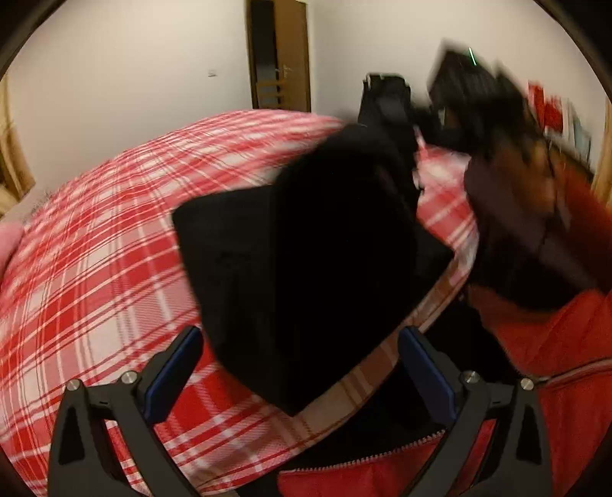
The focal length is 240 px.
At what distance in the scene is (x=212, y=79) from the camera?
167.3 centimetres

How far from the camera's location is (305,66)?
2.130 metres

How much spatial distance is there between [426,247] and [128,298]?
1.146 feet

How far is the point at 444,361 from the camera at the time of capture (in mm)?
72

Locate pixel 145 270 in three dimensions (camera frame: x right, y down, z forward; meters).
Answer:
(-0.180, 0.011, 0.234)

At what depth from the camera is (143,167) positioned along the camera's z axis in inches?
23.17

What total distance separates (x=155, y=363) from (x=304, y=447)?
141 millimetres

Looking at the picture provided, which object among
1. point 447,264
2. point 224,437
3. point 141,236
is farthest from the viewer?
point 141,236

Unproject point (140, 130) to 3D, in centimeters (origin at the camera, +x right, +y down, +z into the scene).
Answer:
(-135.5, -112.2, 143.8)

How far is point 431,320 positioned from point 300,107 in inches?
113.63

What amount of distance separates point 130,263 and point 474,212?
1.871 feet

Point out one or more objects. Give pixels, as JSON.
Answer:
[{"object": "red plaid bed", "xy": [96, 275]}, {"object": "black pants", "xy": [314, 245]}, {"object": "brown door", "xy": [279, 54]}]

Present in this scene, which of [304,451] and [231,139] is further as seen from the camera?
[231,139]

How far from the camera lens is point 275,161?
452mm

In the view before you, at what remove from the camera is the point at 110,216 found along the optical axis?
35.2 centimetres

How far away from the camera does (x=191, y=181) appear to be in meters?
0.431

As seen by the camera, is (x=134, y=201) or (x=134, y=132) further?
(x=134, y=132)

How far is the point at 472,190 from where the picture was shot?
0.371 metres
